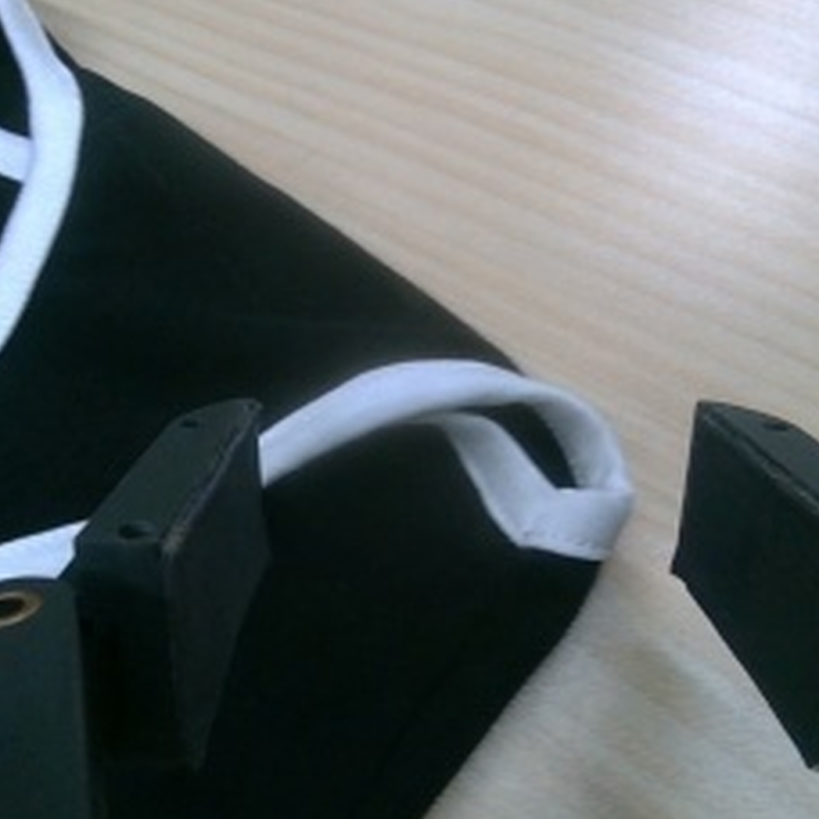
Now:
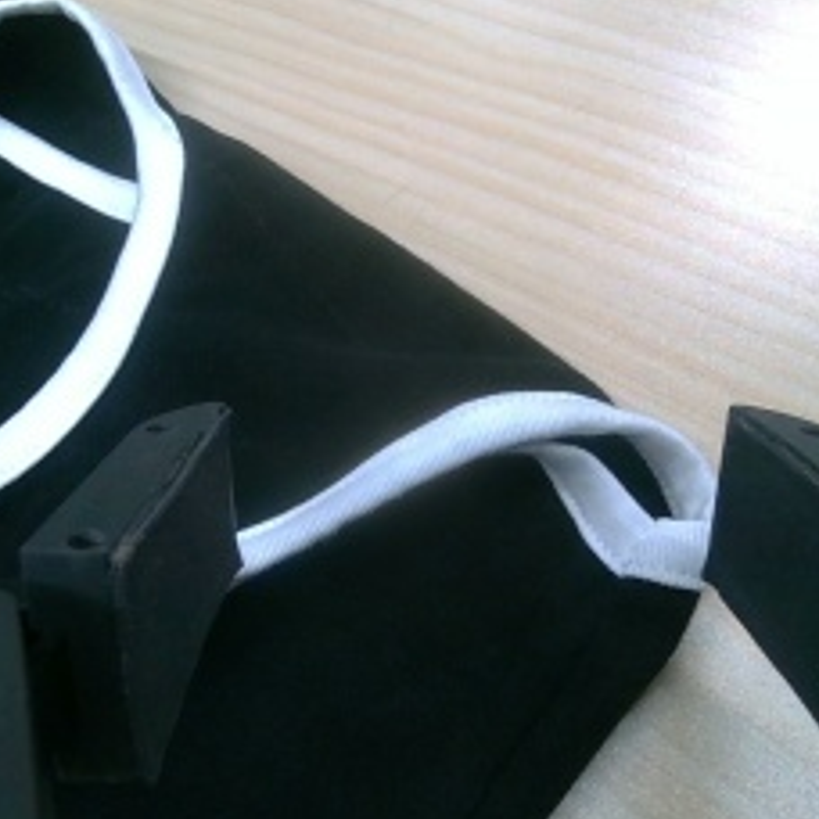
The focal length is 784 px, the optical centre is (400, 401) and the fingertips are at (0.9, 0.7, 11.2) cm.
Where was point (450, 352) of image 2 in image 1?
[356, 320]
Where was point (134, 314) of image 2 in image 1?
[25, 280]
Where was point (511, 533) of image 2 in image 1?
[414, 503]
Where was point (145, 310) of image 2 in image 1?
[37, 276]
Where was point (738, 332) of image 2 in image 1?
[646, 301]
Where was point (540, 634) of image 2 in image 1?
[441, 605]
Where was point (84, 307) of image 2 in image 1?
out of view
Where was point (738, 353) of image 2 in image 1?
[646, 322]
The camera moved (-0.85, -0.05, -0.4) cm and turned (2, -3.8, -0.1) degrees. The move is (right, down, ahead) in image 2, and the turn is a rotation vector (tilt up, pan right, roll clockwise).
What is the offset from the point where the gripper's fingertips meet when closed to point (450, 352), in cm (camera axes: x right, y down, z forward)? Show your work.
In image 1: (356, 320)
Lens distortion: small
With the camera's turn undone = (356, 320) rotated by (-2, 3.8, 0.1) degrees = (408, 348)
Shift in x = 408 - 450 = -42 px
Pixels from centre = 408 - 400 = 8 px
Depth = (focal length * move right - pixels from centre * move ahead) / shift = (784 * (-0.85) - 8 * (-0.4)) / (-42) = (-666.4 - (-3.2)) / (-42) = -663.2 / (-42) = 15.8 cm
Right of the camera = (x - centre x) * depth / focal length = (450 - 400) * 15.8 / 784 = 1.0 cm
Down from the camera = (y - centre y) * depth / focal length = (352 - 401) * 15.8 / 784 = -1.0 cm
Offset = (right, down, depth) - fingertips = (1.0, -1.0, 15.8) - (0.9, 0.7, 11.2) = (0.1, -1.7, 4.6) cm
If I closed now, would that point be between the fingertips? no
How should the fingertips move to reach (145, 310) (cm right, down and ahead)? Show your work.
In image 1: (37, 276)
Lens distortion: small
With the camera's turn undone = (37, 276) rotated by (-2, 3.8, 0.1) degrees = (100, 306)
Shift in x = 100 - 145 = -45 px
Pixels from centre = 100 - 400 = -300 px
Depth = (focal length * move right - pixels from centre * move ahead) / shift = (784 * (-0.85) - (-300) * (-0.4)) / (-45) = (-666.4 - 120) / (-45) = -786.4 / (-45) = 17.5 cm
Right of the camera = (x - centre x) * depth / focal length = (145 - 400) * 17.5 / 784 = -5.7 cm
Down from the camera = (y - centre y) * depth / focal length = (310 - 401) * 17.5 / 784 = -2.0 cm
Offset = (right, down, depth) - fingertips = (-5.7, -2.0, 17.5) - (0.9, 0.7, 11.2) = (-6.6, -2.7, 6.3) cm
If I closed now, would that point be between the fingertips? no
